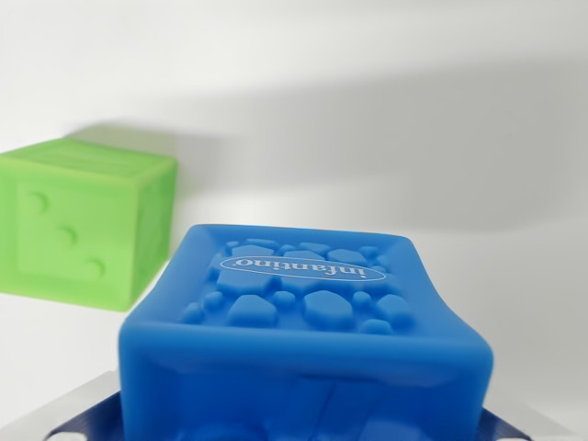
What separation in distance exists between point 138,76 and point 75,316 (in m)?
0.128

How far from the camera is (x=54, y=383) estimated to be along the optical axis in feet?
0.841

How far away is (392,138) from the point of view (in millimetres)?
217

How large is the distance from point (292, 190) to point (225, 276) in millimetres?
142

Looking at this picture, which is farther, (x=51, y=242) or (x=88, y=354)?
(x=88, y=354)

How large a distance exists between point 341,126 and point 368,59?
3.1 cm

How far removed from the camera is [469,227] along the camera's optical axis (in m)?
0.229

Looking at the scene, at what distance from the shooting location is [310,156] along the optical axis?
22.0 cm

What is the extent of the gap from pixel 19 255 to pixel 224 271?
13.1 cm

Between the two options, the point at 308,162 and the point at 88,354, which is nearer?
the point at 308,162

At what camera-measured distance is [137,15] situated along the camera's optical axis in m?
0.203

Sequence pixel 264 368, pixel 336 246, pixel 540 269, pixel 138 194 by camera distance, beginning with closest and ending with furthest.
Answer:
pixel 264 368
pixel 336 246
pixel 138 194
pixel 540 269

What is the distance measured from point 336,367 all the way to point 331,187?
0.519 feet

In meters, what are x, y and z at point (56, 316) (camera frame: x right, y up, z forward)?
(-0.128, -0.049, 0.245)

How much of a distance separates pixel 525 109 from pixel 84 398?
0.208 m

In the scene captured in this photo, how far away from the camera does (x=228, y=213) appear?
22.8 cm

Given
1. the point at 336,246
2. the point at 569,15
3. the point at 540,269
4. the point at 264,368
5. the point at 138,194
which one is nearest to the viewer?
the point at 264,368

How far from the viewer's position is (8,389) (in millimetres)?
258

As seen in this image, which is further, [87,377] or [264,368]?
[87,377]

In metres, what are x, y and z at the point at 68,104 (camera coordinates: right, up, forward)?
(-0.107, 0.054, 0.214)

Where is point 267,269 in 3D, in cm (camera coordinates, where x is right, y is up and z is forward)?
(-0.6, -0.9, 8.9)

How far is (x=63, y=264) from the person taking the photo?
180 mm

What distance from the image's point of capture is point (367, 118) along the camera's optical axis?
0.704 feet
